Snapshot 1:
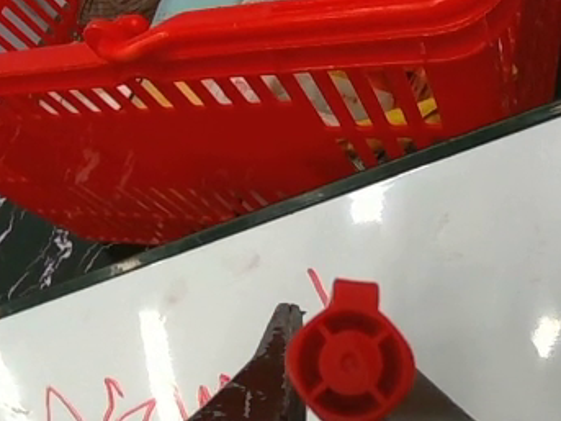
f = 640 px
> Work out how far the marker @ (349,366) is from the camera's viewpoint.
7.8 cm
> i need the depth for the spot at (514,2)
19.4 cm
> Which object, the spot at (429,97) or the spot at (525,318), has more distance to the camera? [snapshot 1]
the spot at (429,97)
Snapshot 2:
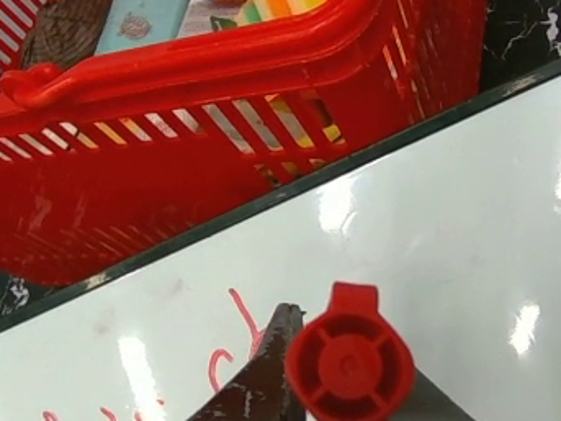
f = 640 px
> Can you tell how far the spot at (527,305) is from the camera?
19.2 cm
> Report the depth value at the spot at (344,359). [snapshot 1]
7.8 cm
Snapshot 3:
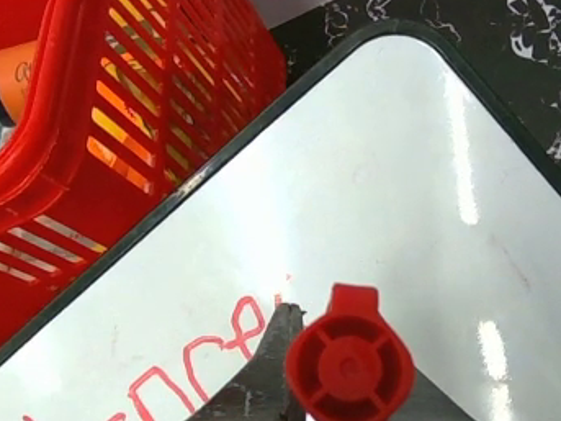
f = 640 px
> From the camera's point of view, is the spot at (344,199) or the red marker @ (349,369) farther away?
the spot at (344,199)
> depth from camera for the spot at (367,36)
22.0 cm
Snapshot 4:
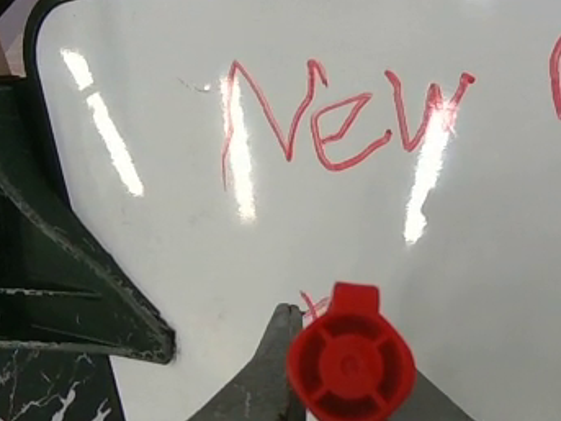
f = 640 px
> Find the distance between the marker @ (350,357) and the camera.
7.5 cm
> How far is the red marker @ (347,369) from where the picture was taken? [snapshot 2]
7.8 cm
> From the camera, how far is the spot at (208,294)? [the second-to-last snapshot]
22.5 cm
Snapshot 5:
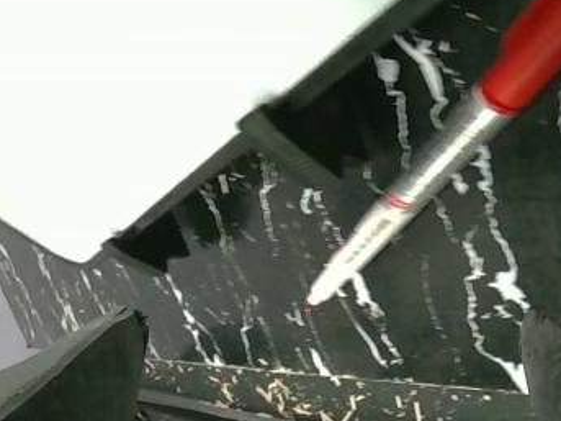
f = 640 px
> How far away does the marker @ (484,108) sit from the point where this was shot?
14.6 cm
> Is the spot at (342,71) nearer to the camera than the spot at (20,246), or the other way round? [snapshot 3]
the spot at (342,71)
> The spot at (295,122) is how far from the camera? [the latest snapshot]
17.2 cm
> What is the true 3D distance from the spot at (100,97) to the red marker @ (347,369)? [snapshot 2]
20.8 cm
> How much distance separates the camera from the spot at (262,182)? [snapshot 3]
22.3 cm
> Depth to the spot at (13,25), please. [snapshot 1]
53.0 cm
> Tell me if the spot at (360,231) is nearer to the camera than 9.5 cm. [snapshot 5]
no
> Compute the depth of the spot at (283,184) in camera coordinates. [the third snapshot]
22.1 cm
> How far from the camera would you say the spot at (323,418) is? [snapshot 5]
30.2 cm
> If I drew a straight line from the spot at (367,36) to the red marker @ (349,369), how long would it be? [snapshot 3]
15.7 cm
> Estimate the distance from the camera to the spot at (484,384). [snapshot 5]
19.2 cm
